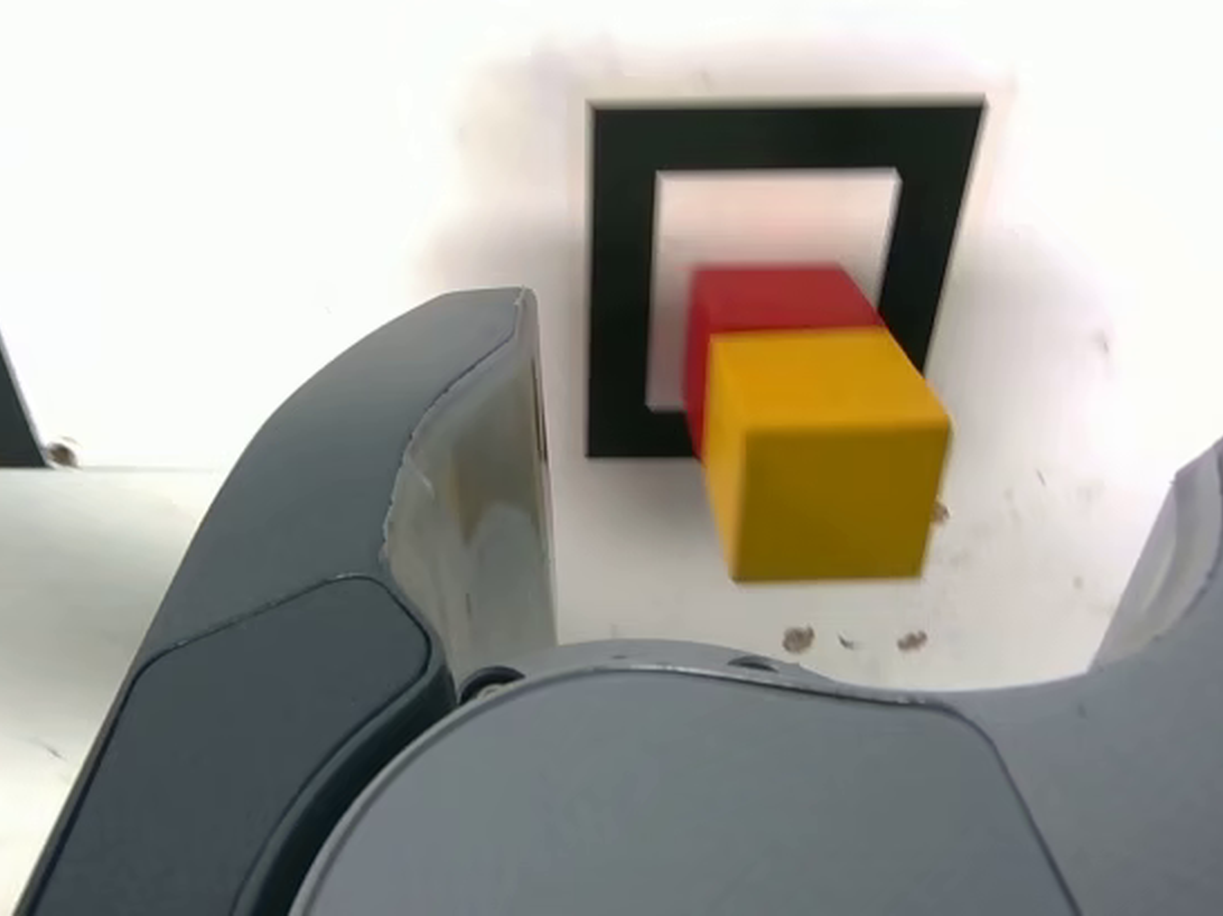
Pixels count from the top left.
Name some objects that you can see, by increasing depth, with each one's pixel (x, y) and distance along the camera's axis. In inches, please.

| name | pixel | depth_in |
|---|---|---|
| yellow cube | [825, 453] | 6.7 |
| red cube | [722, 298] | 8.5 |

